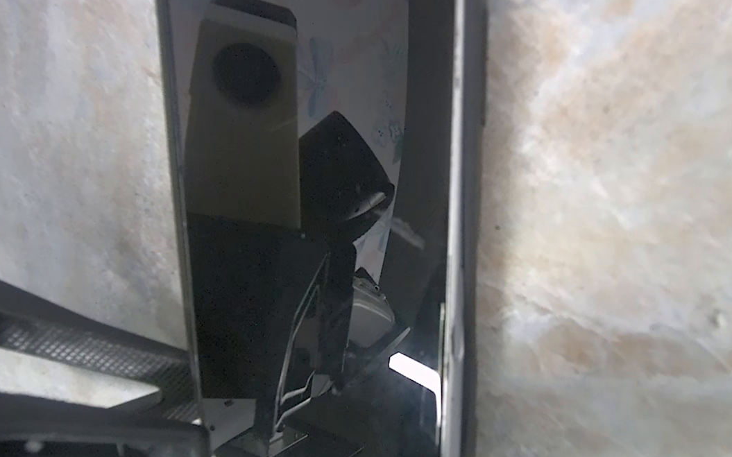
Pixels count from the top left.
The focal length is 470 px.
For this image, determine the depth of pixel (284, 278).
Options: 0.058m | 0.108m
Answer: 0.108m
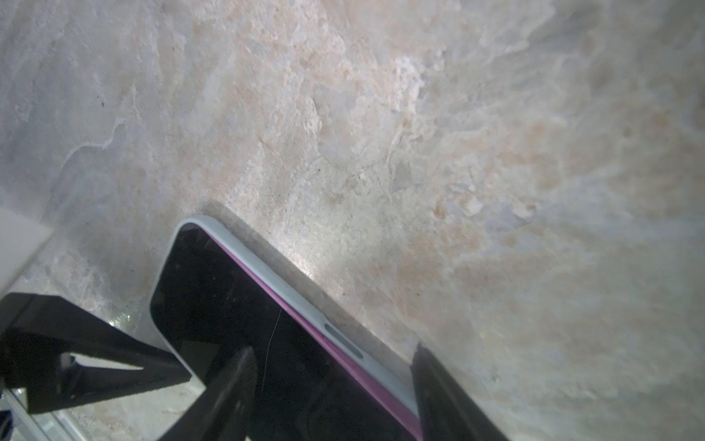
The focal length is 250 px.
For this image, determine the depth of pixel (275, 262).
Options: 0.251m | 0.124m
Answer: 0.124m
